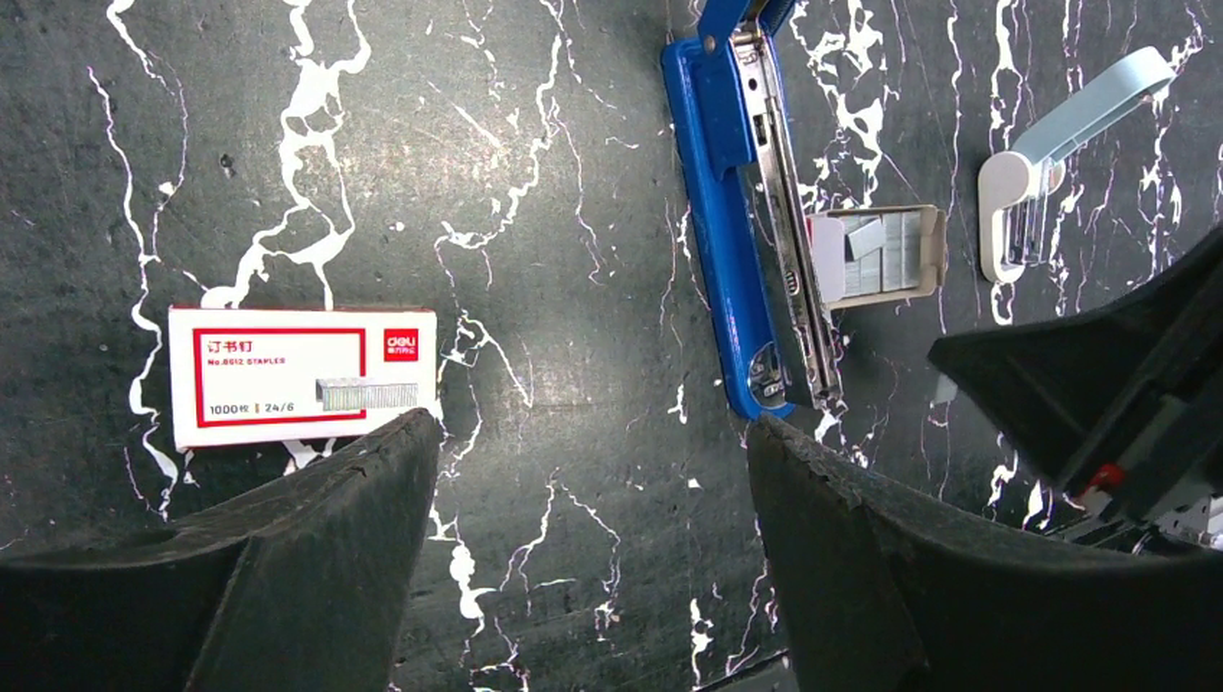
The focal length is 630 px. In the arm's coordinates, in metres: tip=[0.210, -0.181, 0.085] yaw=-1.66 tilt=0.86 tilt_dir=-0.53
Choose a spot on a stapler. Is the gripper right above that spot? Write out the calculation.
Stapler: at (720, 65)
Going straight down, the gripper lands at: (498, 379)
Gap right in the picture ≈ 0.071 m
Gap up in the picture ≈ 0.107 m
Picture right, in the arm's axes = (cos(yaw), sin(yaw)) = (cos(-1.66), sin(-1.66)) = (-0.089, -0.996)
Picture up, in the arm's axes = (-sin(yaw), cos(yaw)) = (0.996, -0.089)
Move = gap right · picture right + gap up · picture up = 0.071 · (-0.089, -0.996) + 0.107 · (0.996, -0.089) = (0.100, -0.080) m
Target = tip + move = (0.210, -0.181) + (0.100, -0.080) = (0.310, -0.261) m
Distance to move = √(0.100² + (-0.080)²) = 0.128 m
Lined up (within 0.02 m)? 0.128 ≥ 0.02, so no
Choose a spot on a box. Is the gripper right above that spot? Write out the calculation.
Box: at (281, 374)
Going straight down, the gripper lands at: (498, 379)
Gap right in the picture ≈ -0.067 m
Gap up in the picture ≈ 0.009 m
Picture right, in the arm's axes = (cos(yaw), sin(yaw)) = (cos(-1.66), sin(-1.66)) = (-0.089, -0.996)
Picture up, in the arm's axes = (-sin(yaw), cos(yaw)) = (0.996, -0.089)
Move = gap right · picture right + gap up · picture up = -0.067 · (-0.089, -0.996) + 0.009 · (0.996, -0.089) = (0.015, 0.066) m
Target = tip + move = (0.210, -0.181) + (0.015, 0.066) = (0.225, -0.115) m
Distance to move = √(0.015² + 0.066²) = 0.068 m
Lined up (within 0.02 m)? 0.068 ≥ 0.02, so no
